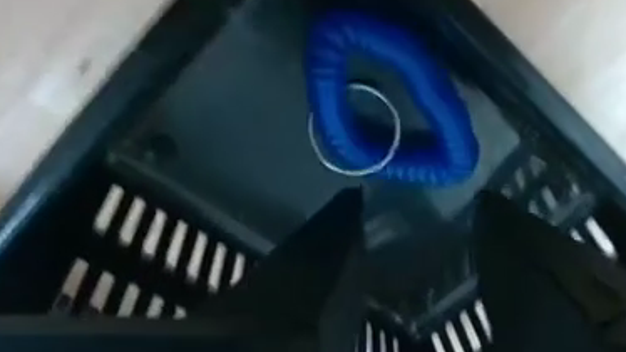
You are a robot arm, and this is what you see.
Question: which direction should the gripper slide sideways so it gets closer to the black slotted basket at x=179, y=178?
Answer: left

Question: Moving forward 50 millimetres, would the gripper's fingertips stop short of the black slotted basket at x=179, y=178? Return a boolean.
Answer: false

